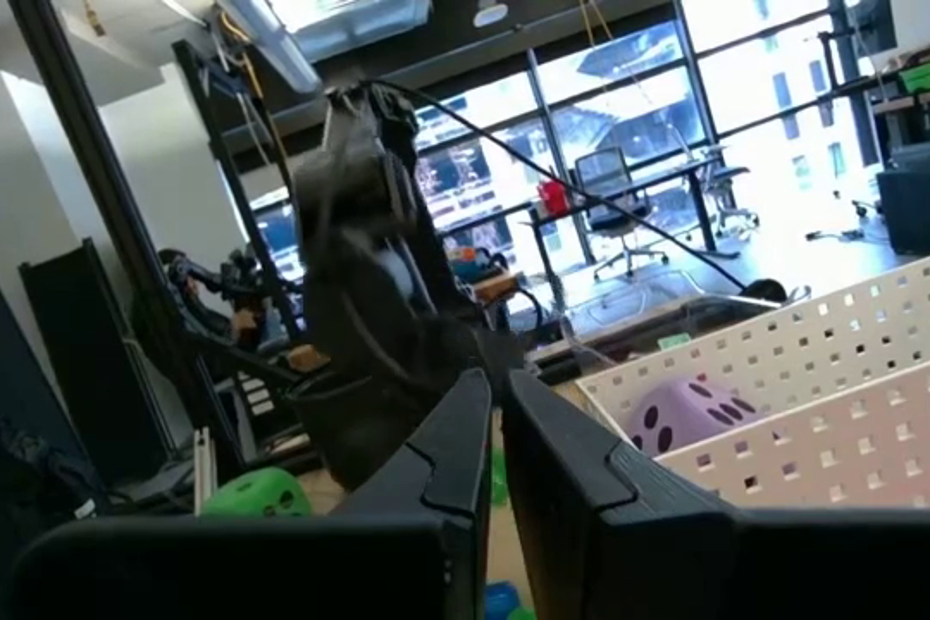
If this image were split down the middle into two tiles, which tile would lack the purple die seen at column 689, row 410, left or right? left
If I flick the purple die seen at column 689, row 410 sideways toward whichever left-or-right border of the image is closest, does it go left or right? right
